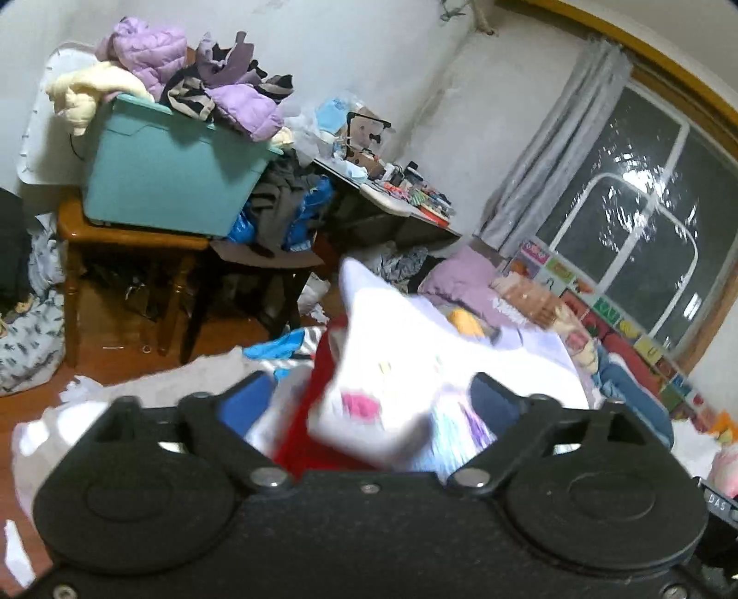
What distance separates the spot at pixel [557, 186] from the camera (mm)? Its depth is about 1592 millimeters.
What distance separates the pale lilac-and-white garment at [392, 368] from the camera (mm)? 188 millimeters.
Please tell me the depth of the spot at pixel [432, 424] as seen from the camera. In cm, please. That's 18 centimeters.
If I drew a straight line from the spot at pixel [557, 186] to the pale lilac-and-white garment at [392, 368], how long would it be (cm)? The distance is about 183 centimeters.
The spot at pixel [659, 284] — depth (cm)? The depth is 140 centimeters.
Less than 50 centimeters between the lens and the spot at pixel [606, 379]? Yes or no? No
